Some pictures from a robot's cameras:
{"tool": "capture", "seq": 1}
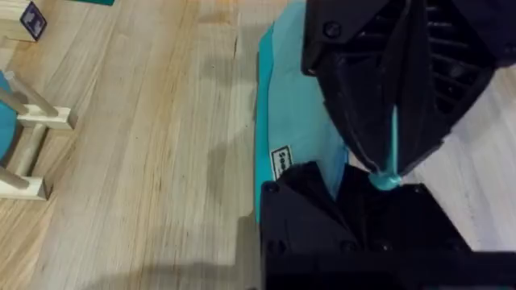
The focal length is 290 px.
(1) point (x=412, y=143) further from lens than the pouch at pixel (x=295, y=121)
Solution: no
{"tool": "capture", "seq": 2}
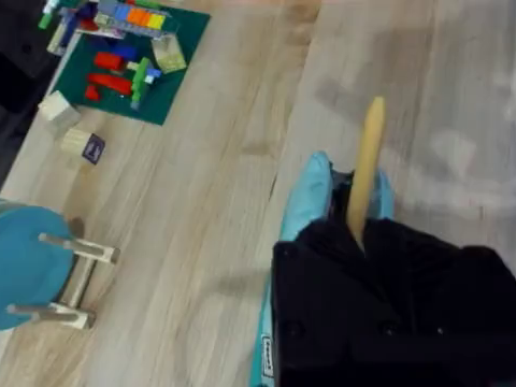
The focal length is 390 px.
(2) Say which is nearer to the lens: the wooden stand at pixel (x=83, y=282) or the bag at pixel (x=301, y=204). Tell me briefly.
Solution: The nearer one is the bag.
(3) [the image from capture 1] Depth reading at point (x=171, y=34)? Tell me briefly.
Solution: Estimated at 33.2 centimetres.
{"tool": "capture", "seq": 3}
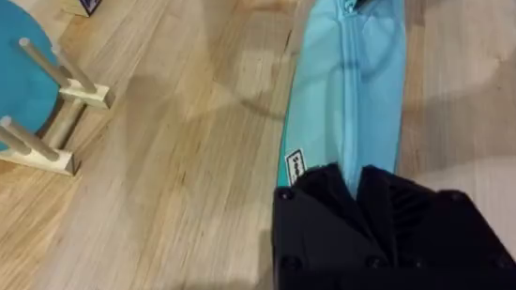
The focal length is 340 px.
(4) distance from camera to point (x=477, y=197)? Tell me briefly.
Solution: About 27.2 centimetres from the camera.
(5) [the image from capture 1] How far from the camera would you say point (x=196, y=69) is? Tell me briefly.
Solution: 31.4 centimetres, roughly.
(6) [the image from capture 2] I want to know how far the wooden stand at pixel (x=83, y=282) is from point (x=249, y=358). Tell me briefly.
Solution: That's roughly 18.9 centimetres.
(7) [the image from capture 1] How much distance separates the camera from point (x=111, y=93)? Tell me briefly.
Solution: Somewhere near 29.3 centimetres.
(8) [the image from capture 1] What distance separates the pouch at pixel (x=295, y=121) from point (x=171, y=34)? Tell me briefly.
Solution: 21.4 centimetres or so.
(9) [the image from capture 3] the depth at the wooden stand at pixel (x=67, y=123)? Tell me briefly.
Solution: About 30.4 centimetres from the camera.
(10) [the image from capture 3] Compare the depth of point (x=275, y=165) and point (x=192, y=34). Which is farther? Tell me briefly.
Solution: My answer is point (x=192, y=34).
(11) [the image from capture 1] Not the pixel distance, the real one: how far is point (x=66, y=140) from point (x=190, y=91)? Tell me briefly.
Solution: approx 12.3 centimetres
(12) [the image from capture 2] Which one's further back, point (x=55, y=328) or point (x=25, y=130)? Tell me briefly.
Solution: Farther: point (x=25, y=130)
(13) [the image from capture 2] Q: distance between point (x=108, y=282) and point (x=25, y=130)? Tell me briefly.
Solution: About 136.9 centimetres apart.
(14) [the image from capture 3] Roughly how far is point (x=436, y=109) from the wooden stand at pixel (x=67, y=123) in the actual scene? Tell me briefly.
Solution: I'd say 33.0 centimetres.
